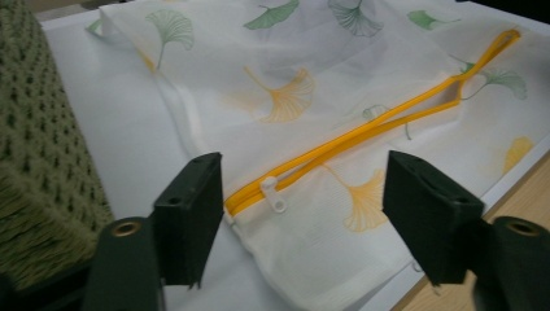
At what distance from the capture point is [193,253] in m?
0.07

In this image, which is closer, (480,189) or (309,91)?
(480,189)

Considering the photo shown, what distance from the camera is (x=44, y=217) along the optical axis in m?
0.10

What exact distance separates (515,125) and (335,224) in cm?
18.7

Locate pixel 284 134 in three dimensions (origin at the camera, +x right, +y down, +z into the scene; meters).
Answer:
(0.008, -0.017, 0.227)

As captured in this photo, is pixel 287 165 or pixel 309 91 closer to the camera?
pixel 287 165

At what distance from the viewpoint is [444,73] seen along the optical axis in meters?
0.28

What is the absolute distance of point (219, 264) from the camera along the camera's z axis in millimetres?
161

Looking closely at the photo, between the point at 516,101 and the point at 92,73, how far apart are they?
411 mm

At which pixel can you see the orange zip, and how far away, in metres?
(382,117), 0.223 metres

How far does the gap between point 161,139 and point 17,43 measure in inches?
4.55

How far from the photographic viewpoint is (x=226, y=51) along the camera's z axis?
0.897ft

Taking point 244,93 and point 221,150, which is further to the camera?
point 244,93

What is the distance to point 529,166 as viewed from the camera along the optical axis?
0.21m

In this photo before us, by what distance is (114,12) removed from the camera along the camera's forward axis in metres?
0.26

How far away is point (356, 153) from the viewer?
0.700ft

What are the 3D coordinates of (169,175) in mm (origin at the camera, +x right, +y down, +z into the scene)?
(-77, 14, 203)

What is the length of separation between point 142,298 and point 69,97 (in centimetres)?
28.7
